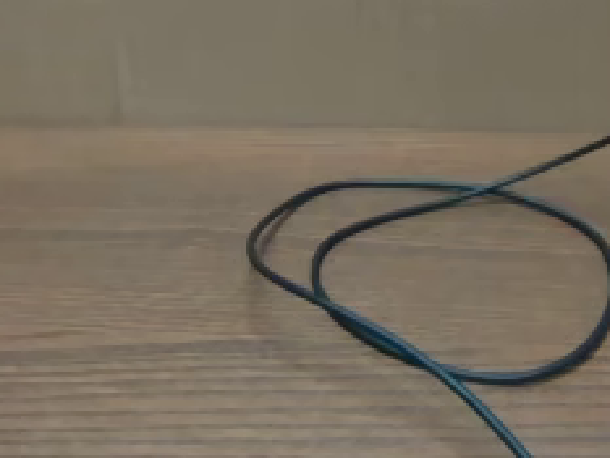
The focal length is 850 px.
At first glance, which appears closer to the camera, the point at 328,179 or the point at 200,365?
the point at 200,365

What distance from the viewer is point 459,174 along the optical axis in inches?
22.10

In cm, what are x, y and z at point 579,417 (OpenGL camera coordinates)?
(11.4, -7.8, -36.8)

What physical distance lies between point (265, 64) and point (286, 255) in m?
0.190

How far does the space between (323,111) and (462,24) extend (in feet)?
0.383

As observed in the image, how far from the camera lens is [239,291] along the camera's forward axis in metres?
0.447

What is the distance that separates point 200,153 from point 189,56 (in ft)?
0.251

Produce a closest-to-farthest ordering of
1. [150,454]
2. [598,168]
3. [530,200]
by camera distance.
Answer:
[150,454] → [530,200] → [598,168]

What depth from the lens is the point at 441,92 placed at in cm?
61.4

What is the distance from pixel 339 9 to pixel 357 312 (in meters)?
0.250

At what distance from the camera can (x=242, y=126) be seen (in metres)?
0.631

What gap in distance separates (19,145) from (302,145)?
0.205 m

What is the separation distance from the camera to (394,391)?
1.250 feet

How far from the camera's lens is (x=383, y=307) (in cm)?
43.5

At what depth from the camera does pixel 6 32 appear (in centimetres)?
60.9

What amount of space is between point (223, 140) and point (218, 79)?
46mm

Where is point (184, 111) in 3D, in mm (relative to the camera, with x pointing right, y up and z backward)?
(-91, 89, -632)

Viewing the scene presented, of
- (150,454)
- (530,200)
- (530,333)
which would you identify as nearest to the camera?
(150,454)

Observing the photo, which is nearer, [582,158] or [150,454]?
[150,454]

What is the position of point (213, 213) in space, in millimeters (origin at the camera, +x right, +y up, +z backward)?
(-56, 10, -519)

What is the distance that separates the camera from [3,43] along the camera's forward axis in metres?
0.613

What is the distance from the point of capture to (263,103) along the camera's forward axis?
2.052ft

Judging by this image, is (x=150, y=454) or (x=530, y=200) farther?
(x=530, y=200)
